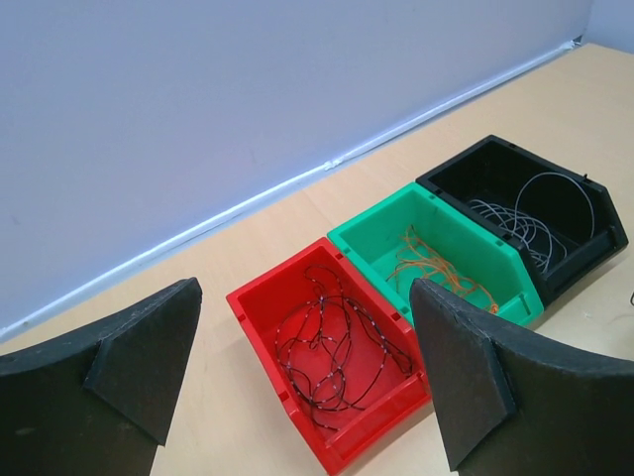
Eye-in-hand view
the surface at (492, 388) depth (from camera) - 8.2 cm
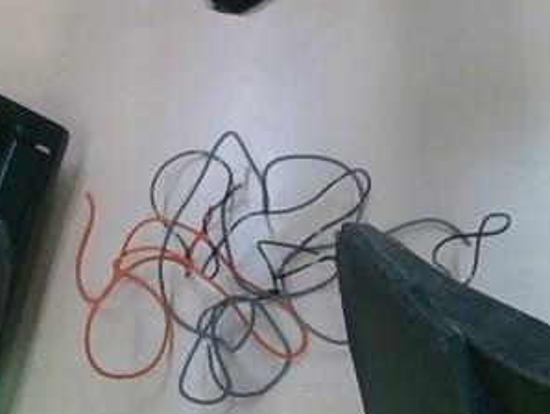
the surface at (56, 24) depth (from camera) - 40.5 cm
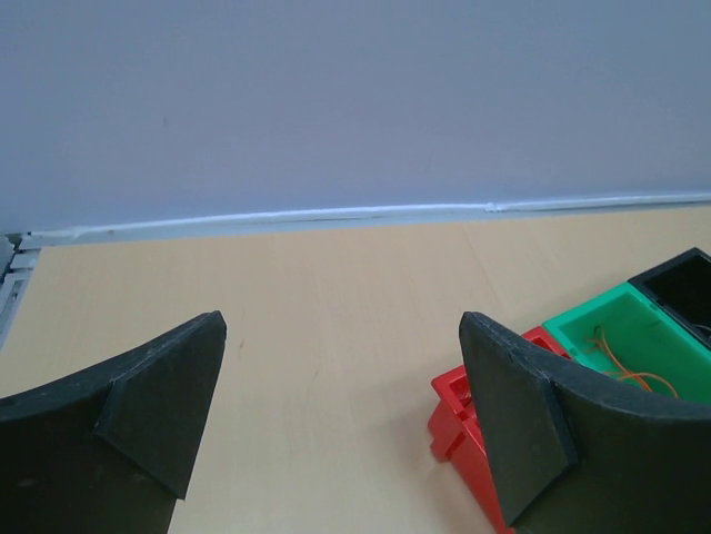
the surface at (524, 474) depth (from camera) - 9.7 cm
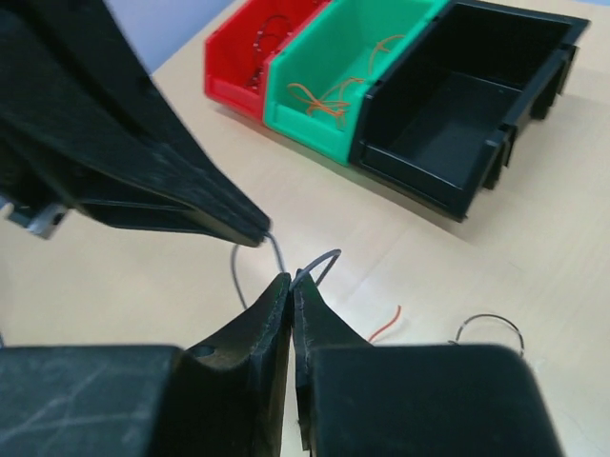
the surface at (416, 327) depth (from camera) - 29.9 cm
